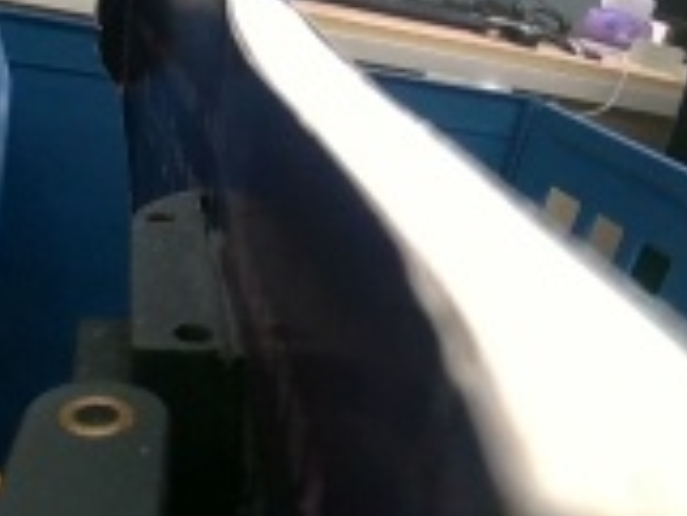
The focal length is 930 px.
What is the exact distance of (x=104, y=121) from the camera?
9.43 inches

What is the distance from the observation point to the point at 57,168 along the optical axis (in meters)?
0.24

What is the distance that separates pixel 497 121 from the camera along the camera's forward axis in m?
0.29

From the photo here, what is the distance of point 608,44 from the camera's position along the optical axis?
2.11 meters

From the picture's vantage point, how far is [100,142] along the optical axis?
9.49 inches

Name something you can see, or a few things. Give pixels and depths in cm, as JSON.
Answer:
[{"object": "rack", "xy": [53, 176], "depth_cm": 23.9}]

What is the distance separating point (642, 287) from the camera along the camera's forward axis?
0.25 metres

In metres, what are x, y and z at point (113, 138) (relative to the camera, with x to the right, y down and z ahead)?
(-0.062, -0.032, 0.242)

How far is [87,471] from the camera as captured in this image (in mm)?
66

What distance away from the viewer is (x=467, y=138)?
290mm
